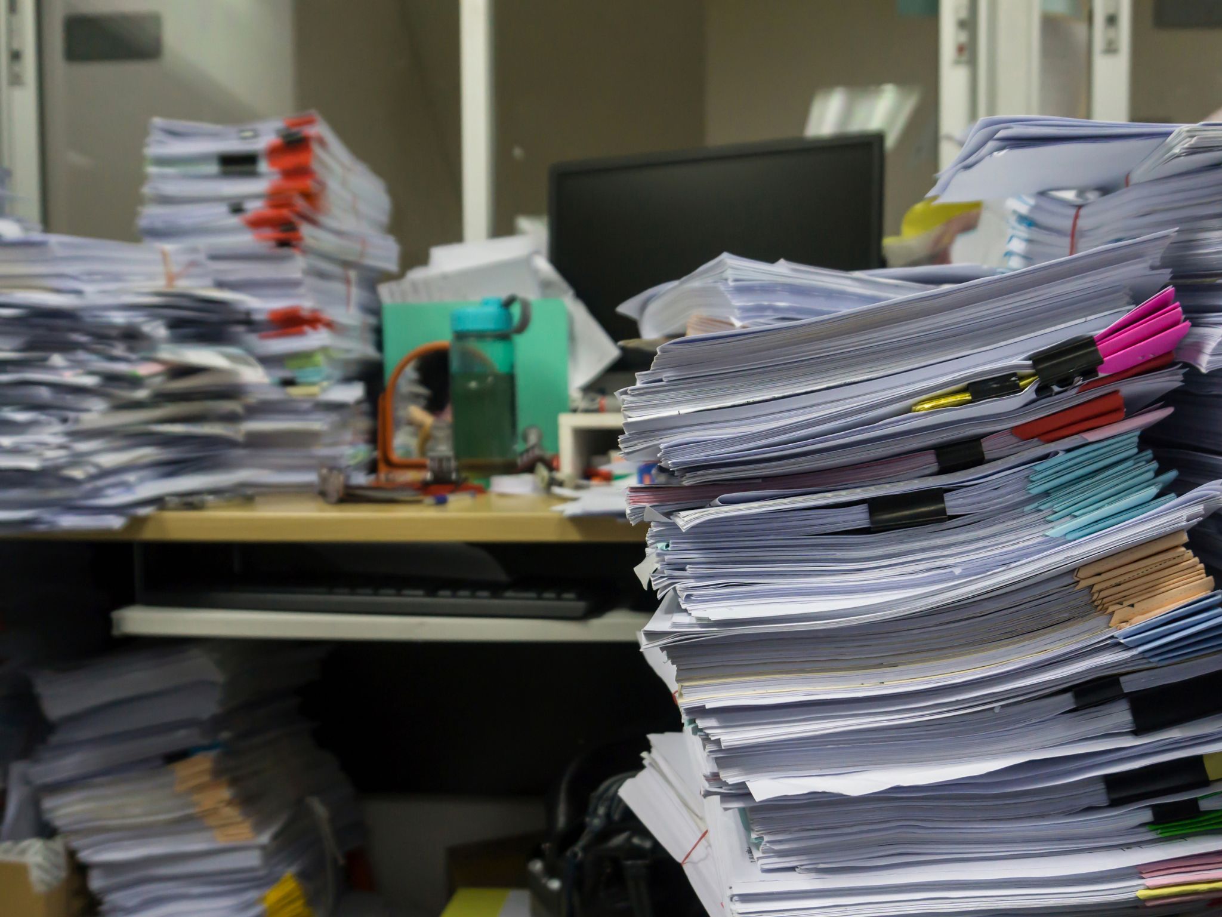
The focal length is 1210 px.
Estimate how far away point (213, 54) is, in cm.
171.0
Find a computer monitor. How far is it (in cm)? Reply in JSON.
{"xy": [711, 214], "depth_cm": 126.6}
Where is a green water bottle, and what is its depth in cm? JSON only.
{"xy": [484, 388], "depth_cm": 122.6}
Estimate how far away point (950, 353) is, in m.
0.646
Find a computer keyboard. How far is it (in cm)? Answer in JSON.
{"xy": [394, 598], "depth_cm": 99.2}
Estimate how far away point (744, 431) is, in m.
0.646
